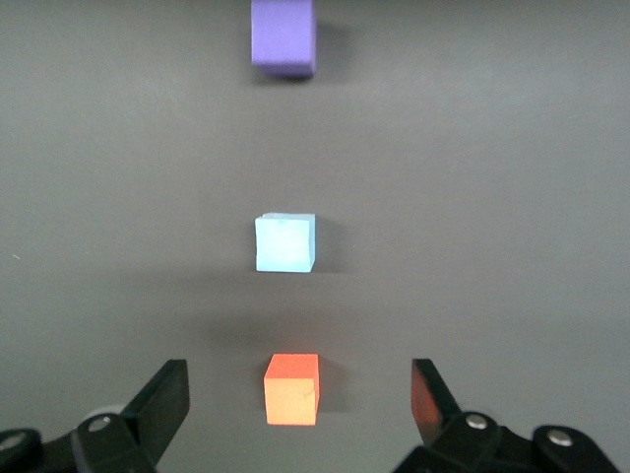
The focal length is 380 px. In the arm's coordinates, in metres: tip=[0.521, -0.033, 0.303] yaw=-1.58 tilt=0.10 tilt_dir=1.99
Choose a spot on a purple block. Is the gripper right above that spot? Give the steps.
Purple block: pixel (283, 24)
Going straight down, the gripper lands at: (329, 246)
Offset right in the image ≈ -0.041 m
Offset up in the image ≈ 0.238 m
Image right, in the arm's axes = (cos(yaw), sin(yaw)) = (cos(-1.58), sin(-1.58)) = (-0.009, -1.000)
Image up, in the arm's axes = (-sin(yaw), cos(yaw)) = (1.000, -0.009)
Move = offset right * image right + offset up * image up = -0.041 * (-0.009, -1.000) + 0.238 * (1.000, -0.009) = (0.238, 0.039) m
New position = tip + move = (0.521, -0.033) + (0.238, 0.039) = (0.759, 0.006) m
Length of the move = sqrt(0.238^2 + 0.039^2) = 0.241 m
Lined up (within 0.02 m)? 0.241 >= 0.02, so no
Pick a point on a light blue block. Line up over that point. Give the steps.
Light blue block: pixel (285, 236)
Going straight down, the gripper lands at: (329, 246)
Offset right in the image ≈ -0.043 m
Offset up in the image ≈ 0.023 m
Image right, in the arm's axes = (cos(yaw), sin(yaw)) = (cos(-1.58), sin(-1.58)) = (-0.009, -1.000)
Image up, in the arm's axes = (-sin(yaw), cos(yaw)) = (1.000, -0.009)
Move = offset right * image right + offset up * image up = -0.043 * (-0.009, -1.000) + 0.023 * (1.000, -0.009) = (0.023, 0.043) m
New position = tip + move = (0.521, -0.033) + (0.023, 0.043) = (0.544, 0.010) m
Length of the move = sqrt(0.023^2 + 0.043^2) = 0.049 m
Already lined up (within 0.02 m)? 0.049 >= 0.02, so no
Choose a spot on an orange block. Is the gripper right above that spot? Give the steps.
Orange block: pixel (291, 376)
Going straight down, the gripper lands at: (329, 246)
Offset right in the image ≈ -0.044 m
Offset up in the image ≈ -0.150 m
Image right, in the arm's axes = (cos(yaw), sin(yaw)) = (cos(-1.58), sin(-1.58)) = (-0.009, -1.000)
Image up, in the arm's axes = (-sin(yaw), cos(yaw)) = (1.000, -0.009)
Move = offset right * image right + offset up * image up = -0.044 * (-0.009, -1.000) + (-0.150) * (1.000, -0.009) = (-0.150, 0.045) m
New position = tip + move = (0.521, -0.033) + (-0.150, 0.045) = (0.371, 0.012) m
Length of the move = sqrt((-0.150)^2 + 0.045^2) = 0.157 m
Lined up (within 0.02 m)? 0.157 >= 0.02, so no
